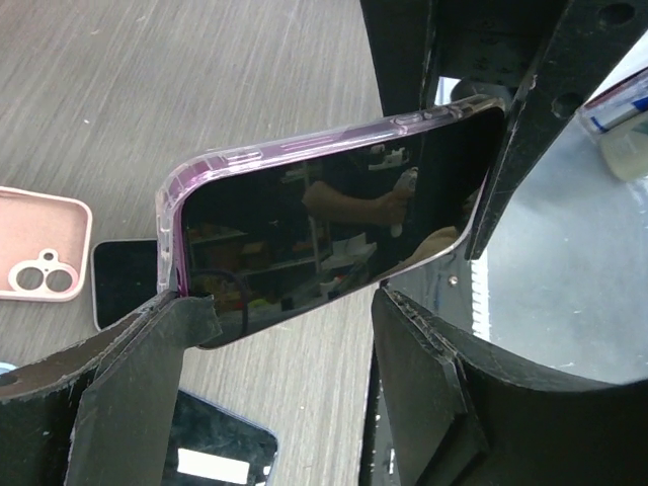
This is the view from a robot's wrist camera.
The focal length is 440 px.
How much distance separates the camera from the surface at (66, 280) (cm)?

Depth: 29 cm.

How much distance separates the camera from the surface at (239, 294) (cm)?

Depth: 15 cm.

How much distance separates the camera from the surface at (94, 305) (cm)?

Depth: 29 cm.

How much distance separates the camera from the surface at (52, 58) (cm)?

Depth: 35 cm.

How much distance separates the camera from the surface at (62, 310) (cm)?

Depth: 28 cm.

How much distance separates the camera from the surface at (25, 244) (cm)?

Depth: 28 cm.

